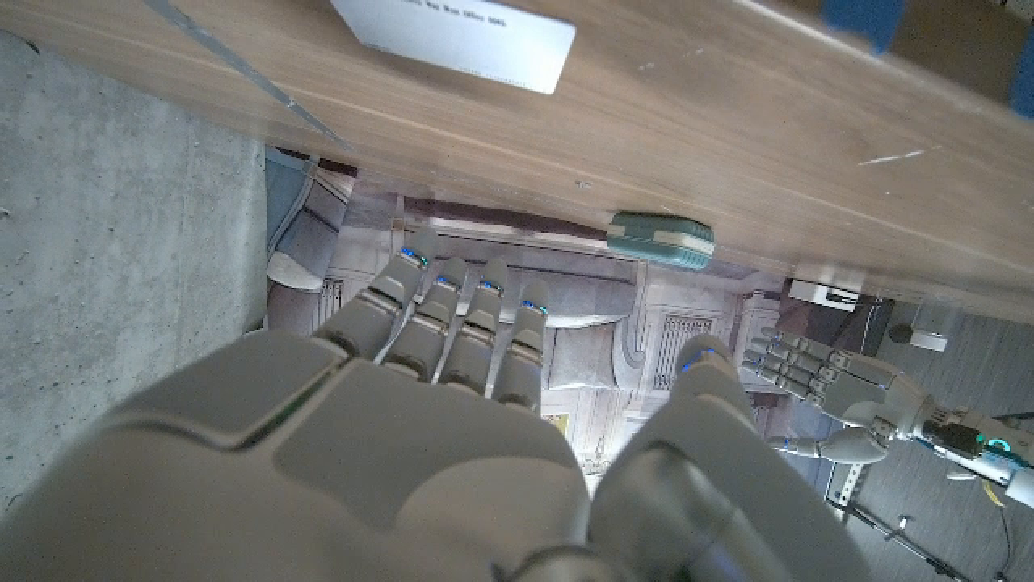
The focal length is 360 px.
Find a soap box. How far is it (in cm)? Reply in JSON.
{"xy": [661, 238], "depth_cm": 42.6}
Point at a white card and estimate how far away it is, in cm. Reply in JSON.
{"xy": [458, 33], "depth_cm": 13.2}
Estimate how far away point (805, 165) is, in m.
0.176
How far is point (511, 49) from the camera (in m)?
0.135
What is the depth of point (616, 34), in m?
0.111
